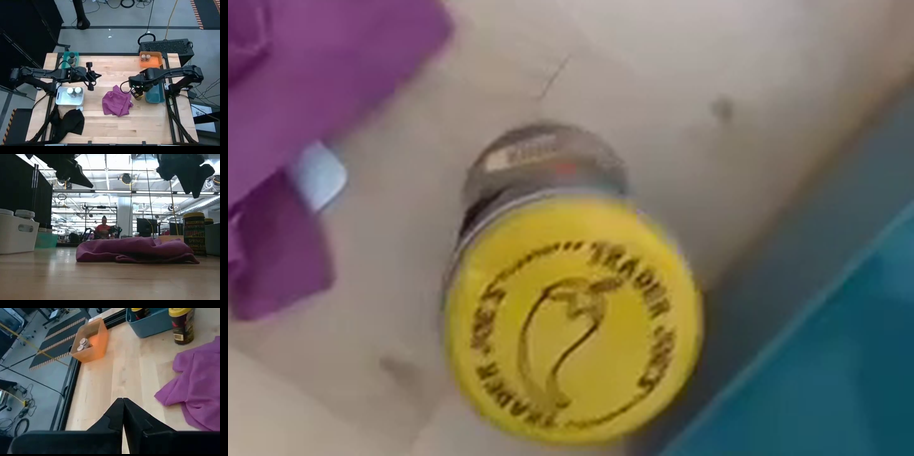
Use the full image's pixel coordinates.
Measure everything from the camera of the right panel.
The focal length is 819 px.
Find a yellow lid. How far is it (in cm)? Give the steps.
Position in the image: (569, 313)
Edges: (446, 317), (700, 317)
Apparent span = 700 - 446 = 254 px
Actual span ≈ 4.8 cm
Depth = focal length × actual span / apparent span = 819 × 4.8 / 254 = 15.5 cm
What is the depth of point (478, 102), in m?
0.24
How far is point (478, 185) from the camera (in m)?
0.21
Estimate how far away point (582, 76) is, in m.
0.24
